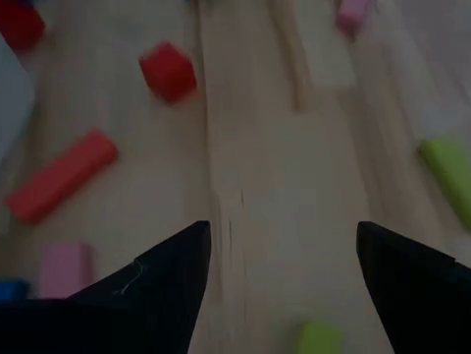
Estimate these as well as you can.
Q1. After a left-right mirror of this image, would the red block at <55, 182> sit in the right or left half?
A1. right

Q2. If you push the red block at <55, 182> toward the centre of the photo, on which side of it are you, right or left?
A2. left

